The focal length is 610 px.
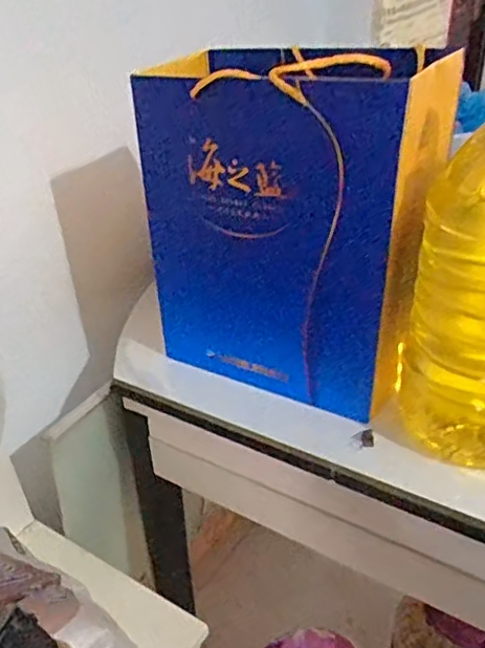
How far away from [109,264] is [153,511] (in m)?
0.381

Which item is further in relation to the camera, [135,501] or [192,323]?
[135,501]

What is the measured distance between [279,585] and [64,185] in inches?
34.68

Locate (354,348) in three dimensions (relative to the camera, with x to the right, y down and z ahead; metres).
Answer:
(0.108, 0.026, 0.616)

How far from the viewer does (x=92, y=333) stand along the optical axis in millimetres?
894

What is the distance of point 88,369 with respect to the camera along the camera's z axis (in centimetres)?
92.0

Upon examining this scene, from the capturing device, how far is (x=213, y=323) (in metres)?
0.709

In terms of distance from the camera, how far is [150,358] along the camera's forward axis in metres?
0.788

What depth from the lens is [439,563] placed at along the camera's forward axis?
614 mm

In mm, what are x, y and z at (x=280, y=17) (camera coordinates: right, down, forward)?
(67, -589, 1299)

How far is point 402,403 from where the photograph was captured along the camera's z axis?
627 millimetres

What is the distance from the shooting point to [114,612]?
739 millimetres

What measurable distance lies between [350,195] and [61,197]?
43.1 centimetres

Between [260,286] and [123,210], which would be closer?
[260,286]

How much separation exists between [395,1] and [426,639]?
1.199 metres

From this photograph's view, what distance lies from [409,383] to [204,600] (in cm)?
86.2

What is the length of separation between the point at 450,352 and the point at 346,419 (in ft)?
0.399

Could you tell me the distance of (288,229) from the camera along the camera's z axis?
0.595m

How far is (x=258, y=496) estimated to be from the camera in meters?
0.733

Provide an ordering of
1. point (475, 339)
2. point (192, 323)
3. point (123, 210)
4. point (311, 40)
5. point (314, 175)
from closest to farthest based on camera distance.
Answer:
point (314, 175) → point (475, 339) → point (192, 323) → point (123, 210) → point (311, 40)

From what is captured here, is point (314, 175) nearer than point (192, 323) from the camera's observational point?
Yes

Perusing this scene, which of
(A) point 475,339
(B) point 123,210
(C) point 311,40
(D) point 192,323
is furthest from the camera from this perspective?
(C) point 311,40

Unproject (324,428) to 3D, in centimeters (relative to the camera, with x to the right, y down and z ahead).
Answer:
(8.9, 11.5, 67.5)
